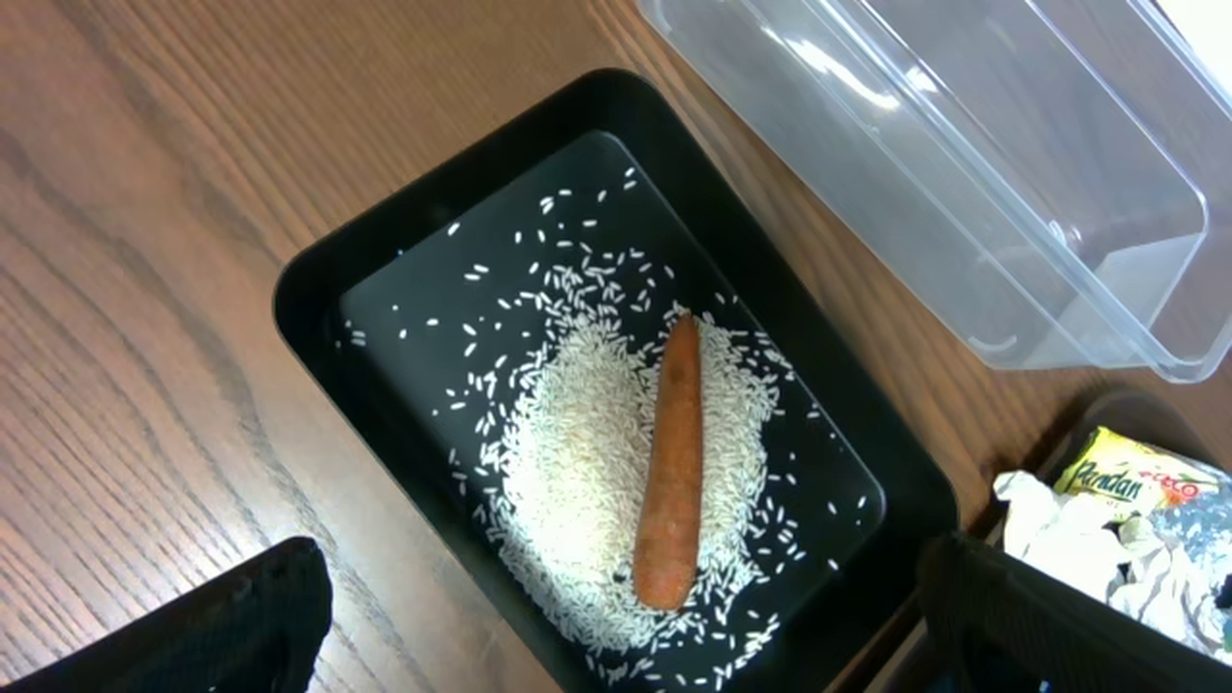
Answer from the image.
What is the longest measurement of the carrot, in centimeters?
13.0
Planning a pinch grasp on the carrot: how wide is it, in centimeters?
2.3
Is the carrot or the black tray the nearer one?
carrot
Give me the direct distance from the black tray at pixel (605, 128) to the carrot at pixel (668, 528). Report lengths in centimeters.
18.9
